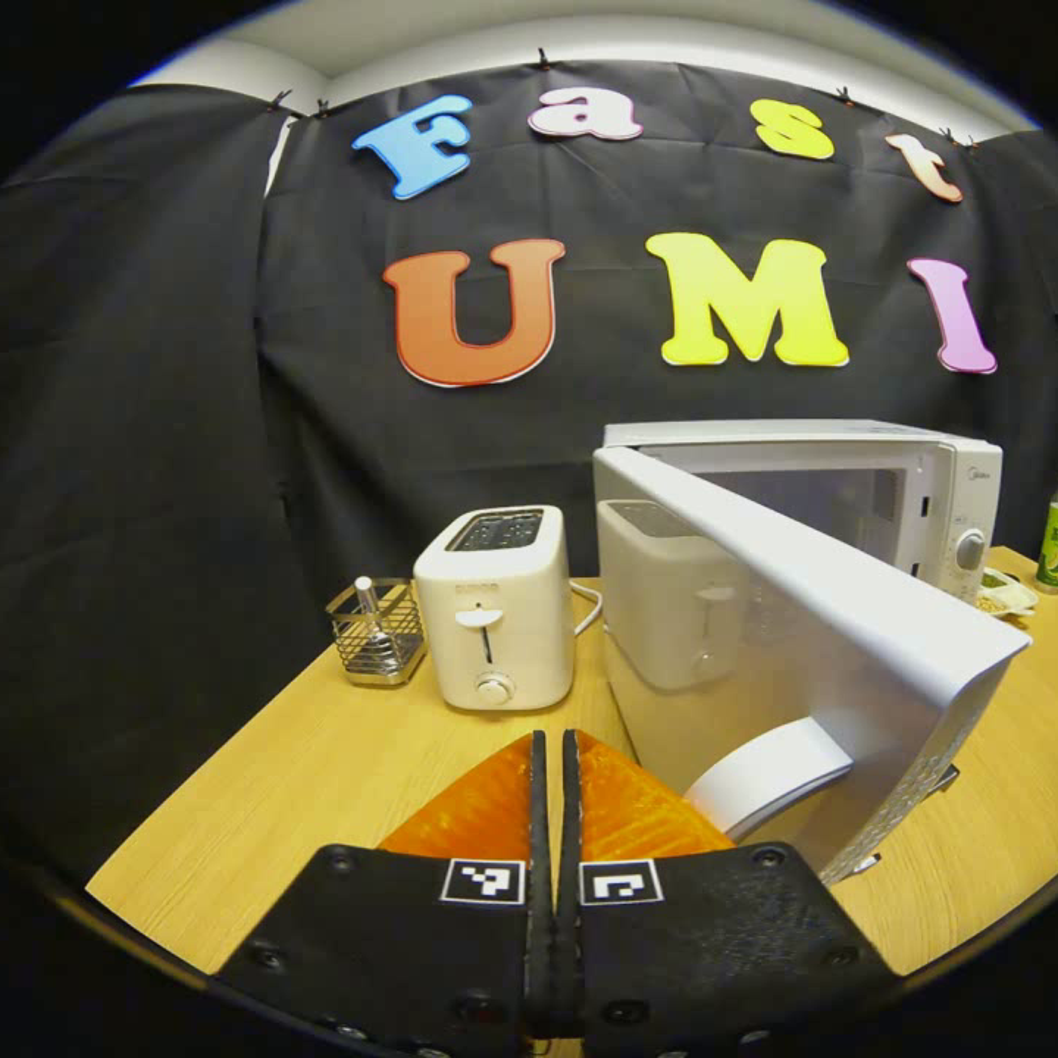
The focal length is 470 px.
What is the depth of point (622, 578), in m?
0.321
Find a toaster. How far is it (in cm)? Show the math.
Location: (491, 567)
Edges: (422, 617), (569, 603)
Span in the image = √((569 − 422)² + (617 − 603)²) = 148 px
True span ≈ 12.6 cm
Depth = focal length × true span ÷ span in the image = 470 × 12.6 ÷ 148 = 40.0 cm
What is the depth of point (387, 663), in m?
0.453
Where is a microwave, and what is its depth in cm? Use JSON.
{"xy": [804, 648], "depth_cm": 11.2}
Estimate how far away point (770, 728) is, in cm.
13.0
